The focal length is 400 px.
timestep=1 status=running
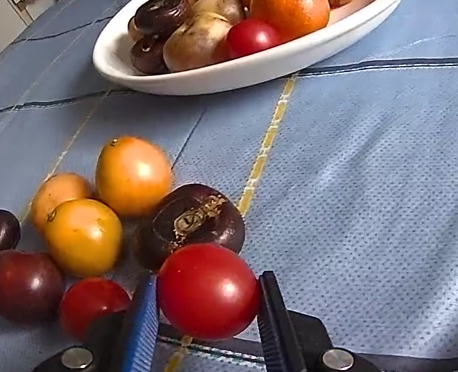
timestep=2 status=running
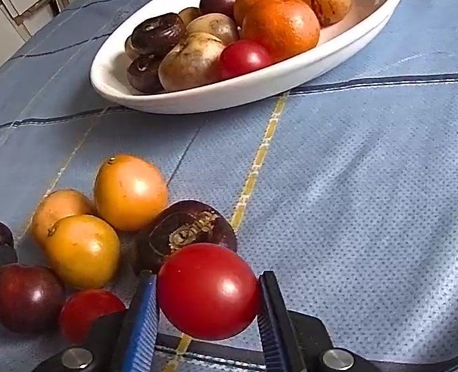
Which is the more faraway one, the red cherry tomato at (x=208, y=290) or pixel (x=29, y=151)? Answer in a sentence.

I'd go with pixel (x=29, y=151).

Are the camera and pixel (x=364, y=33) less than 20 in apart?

Yep

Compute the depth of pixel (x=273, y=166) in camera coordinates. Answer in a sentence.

Its depth is about 8.2 in.

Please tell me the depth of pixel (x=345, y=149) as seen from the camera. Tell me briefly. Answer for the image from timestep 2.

Looks like 7.7 in.

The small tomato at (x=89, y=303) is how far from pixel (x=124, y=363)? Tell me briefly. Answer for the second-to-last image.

Around 3.1 in, point to point.

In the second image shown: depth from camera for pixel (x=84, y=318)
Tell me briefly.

5.9 in from the camera.

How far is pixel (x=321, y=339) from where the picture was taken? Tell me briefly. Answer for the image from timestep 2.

About 3.6 in from the camera.

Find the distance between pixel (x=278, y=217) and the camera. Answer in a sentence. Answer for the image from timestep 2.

Its depth is about 7.3 in.

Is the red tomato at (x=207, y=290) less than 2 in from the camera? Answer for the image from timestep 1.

Nope

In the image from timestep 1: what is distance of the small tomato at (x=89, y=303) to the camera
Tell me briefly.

Roughly 5.8 in.

